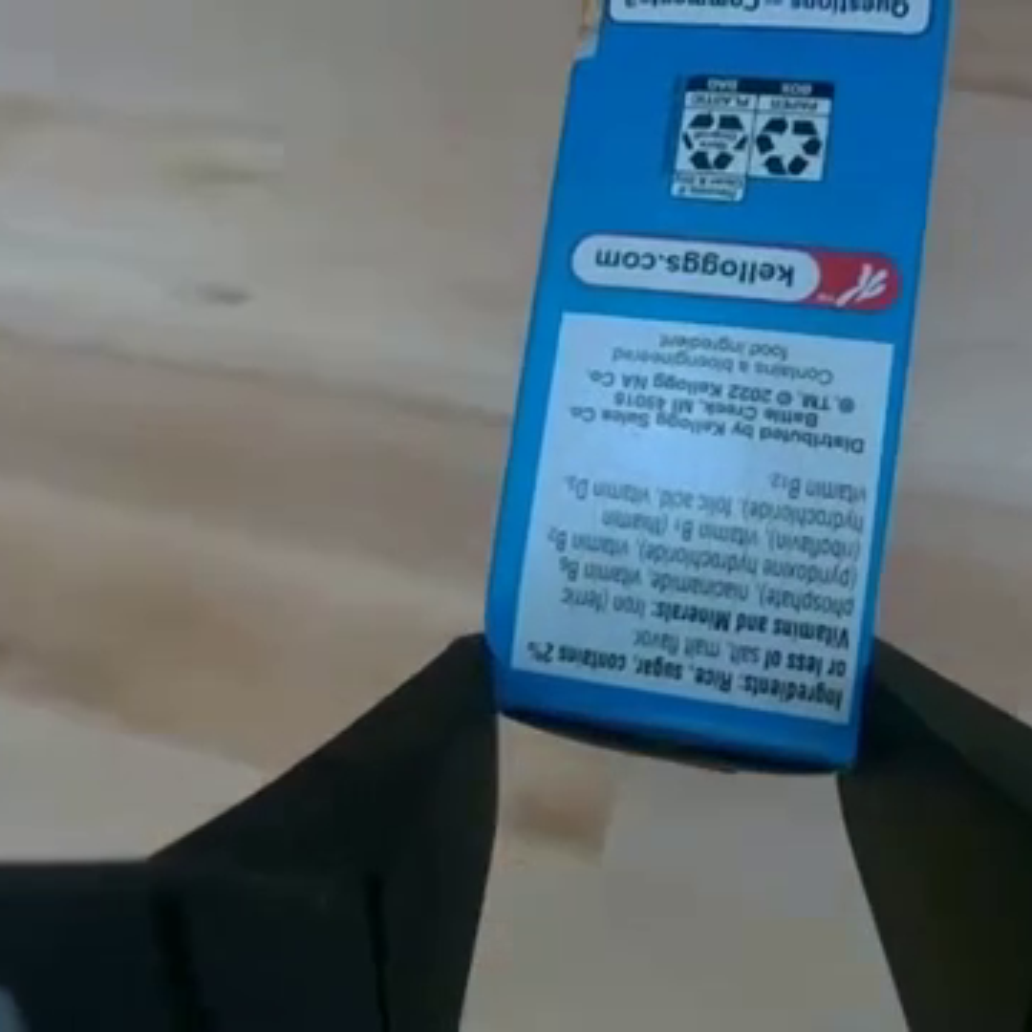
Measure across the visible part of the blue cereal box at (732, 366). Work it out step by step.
Real size ≈ 4.1 cm
Edge pixels: (528, 339), (903, 389)
Size in pixels = √((903 − 528)² + (389 − 339)²) = 378 px
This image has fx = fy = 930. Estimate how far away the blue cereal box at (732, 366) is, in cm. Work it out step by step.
Distance from the camera = focal length × real size / size in pixels = 930 × 4.1 / 378 = 10.1 cm
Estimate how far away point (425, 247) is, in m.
0.193
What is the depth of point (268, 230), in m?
0.200
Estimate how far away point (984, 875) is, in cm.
6.9
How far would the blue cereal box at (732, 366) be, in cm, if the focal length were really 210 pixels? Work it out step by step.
Distance from the camera = focal length × real size / size in pixels = 210 × 4.1 / 378 = 2.3 cm
